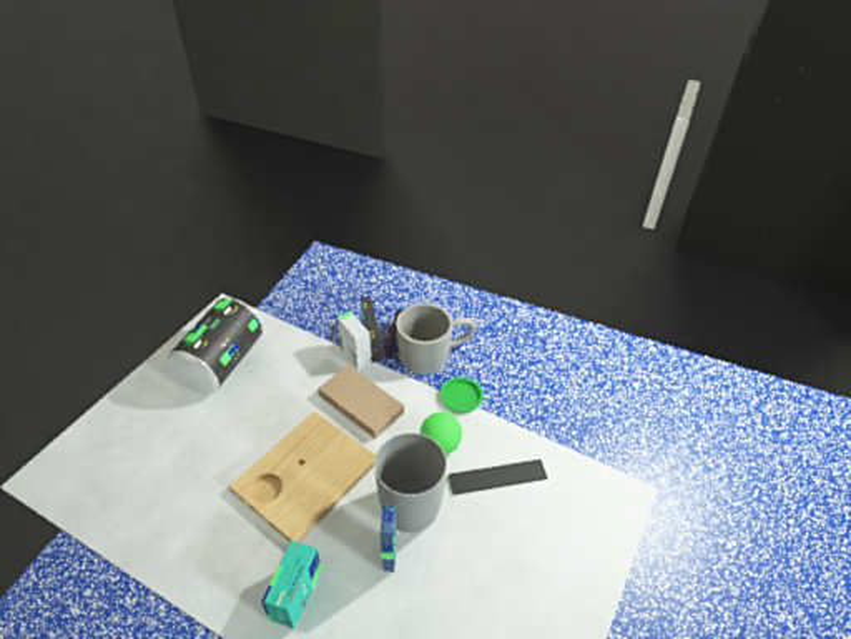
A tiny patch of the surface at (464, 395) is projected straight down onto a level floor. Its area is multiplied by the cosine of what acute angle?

1 degree

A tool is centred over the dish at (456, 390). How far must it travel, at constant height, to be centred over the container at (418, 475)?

16 centimeters

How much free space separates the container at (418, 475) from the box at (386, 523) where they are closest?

1 centimeter

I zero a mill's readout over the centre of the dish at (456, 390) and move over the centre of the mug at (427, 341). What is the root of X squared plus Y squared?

9 centimeters

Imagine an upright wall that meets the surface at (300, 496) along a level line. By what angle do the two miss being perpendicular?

0 degrees

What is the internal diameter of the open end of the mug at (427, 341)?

7 centimeters

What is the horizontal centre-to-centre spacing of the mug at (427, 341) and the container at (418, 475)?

22 centimeters

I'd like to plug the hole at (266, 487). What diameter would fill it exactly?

4 centimeters

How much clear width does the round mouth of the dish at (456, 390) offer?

5 centimeters

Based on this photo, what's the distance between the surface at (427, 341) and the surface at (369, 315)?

10 centimeters

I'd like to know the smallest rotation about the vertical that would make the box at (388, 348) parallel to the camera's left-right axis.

78 degrees

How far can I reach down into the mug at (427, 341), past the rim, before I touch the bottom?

6 centimeters

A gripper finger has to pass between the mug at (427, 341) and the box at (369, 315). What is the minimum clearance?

2 centimeters

